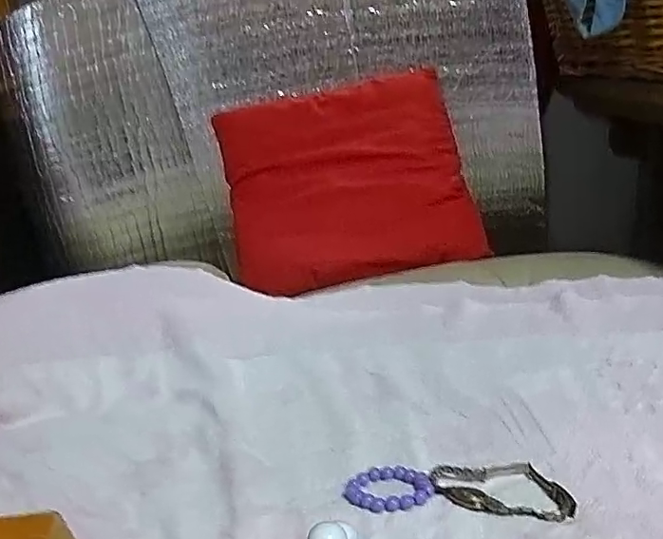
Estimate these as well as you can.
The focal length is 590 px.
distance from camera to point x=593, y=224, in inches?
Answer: Roughly 45.8 in.
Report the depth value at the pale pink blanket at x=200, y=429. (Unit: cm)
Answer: Maybe 49.3 cm.
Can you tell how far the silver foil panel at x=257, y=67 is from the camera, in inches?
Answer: Close to 41.0 in.
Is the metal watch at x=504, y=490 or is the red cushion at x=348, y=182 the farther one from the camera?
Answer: The red cushion is further.
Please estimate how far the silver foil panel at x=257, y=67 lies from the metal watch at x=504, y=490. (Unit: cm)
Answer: Roughly 89.7 cm.
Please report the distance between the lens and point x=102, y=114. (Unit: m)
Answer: I'd say 1.047 m.
